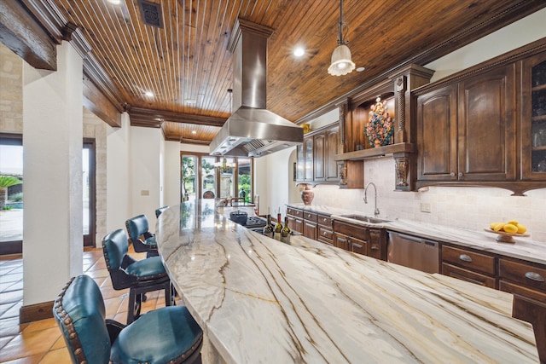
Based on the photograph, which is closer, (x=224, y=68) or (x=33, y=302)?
(x=33, y=302)

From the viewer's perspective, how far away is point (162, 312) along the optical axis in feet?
3.71

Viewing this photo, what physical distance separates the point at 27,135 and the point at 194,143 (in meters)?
5.48

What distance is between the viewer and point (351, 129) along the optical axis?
12.0 ft

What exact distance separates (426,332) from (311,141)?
13.9ft

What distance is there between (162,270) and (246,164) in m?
6.54

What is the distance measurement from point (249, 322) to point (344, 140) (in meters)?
3.41

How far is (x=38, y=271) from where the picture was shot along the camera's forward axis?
216cm

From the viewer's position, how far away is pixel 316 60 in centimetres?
284

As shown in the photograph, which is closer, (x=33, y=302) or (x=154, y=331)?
(x=154, y=331)

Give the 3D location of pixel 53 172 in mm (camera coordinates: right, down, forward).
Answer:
(-2136, -91, 2180)

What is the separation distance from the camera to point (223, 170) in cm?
693

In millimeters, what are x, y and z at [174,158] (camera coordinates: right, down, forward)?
(-3120, -756, 7098)

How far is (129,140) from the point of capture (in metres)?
4.76

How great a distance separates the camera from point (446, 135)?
7.62 ft

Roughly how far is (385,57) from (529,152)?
69.7 inches

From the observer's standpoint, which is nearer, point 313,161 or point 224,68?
point 224,68

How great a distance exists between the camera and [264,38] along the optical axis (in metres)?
2.31

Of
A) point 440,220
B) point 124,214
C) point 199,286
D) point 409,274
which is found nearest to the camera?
point 199,286

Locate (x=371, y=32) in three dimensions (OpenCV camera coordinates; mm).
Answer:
(1017, -1541, 2314)

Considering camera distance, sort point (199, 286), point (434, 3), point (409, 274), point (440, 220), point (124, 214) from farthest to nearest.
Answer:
point (124, 214) > point (440, 220) > point (434, 3) > point (409, 274) > point (199, 286)

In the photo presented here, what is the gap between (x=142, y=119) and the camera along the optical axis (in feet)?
16.1

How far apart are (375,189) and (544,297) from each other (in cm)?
212
